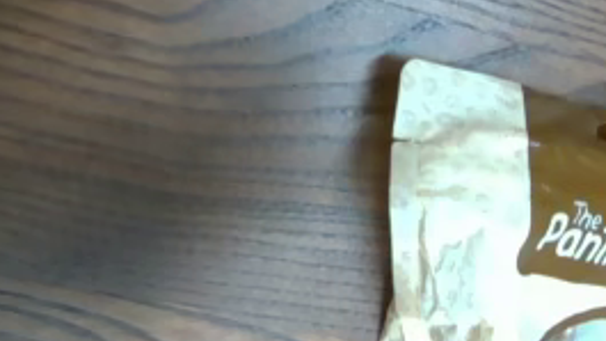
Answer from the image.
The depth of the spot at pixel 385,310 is 27.6 cm.
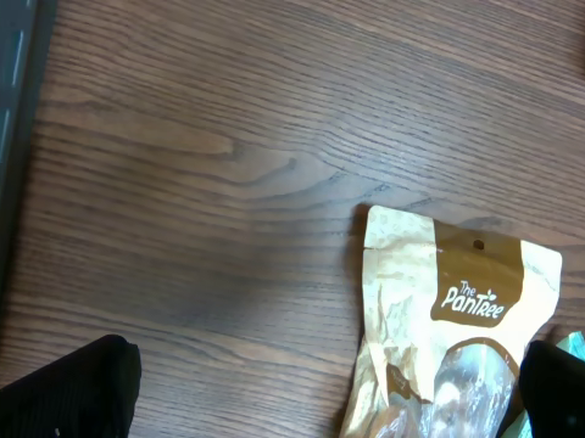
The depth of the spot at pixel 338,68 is 24.6 cm.
